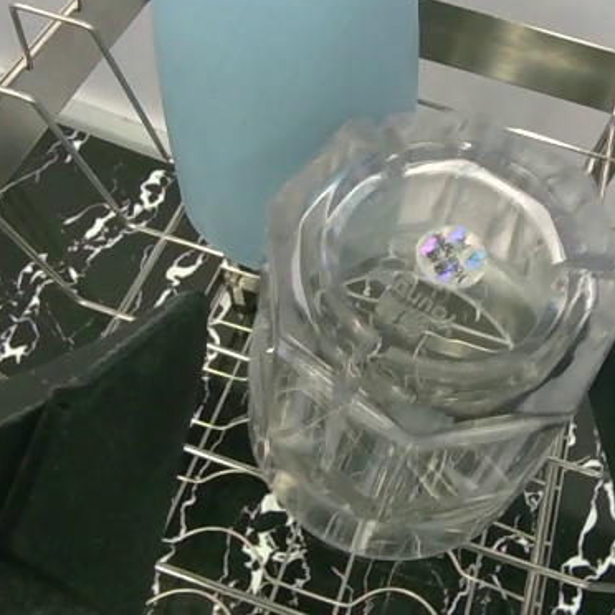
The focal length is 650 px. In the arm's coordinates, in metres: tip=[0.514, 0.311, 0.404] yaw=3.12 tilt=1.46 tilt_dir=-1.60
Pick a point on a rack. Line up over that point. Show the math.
Rack: at (4, 111)
Where the gripper would land: (390, 309)
Offset right in the image ≈ -0.112 m
Offset up in the image ≈ 0.066 m
Image right, in the arm's axes = (cos(yaw), sin(yaw)) = (cos(3.12), sin(3.12)) = (-1.000, 0.022)
Image up, in the arm's axes = (-sin(yaw), cos(yaw)) = (-0.022, -1.000)
Move = offset right × image right + offset up × image up = -0.112 × (-1.000, 0.022) + 0.066 × (-0.022, -1.000) = (0.111, -0.068) m
Goal = tip + move = (0.514, 0.311) + (0.111, -0.068) = (0.625, 0.243) m
Length of the move = √(0.111² + (-0.068)²) = 0.130 m
Lined up to begin with (within 0.02 m)? 0.130 ≥ 0.02, so no
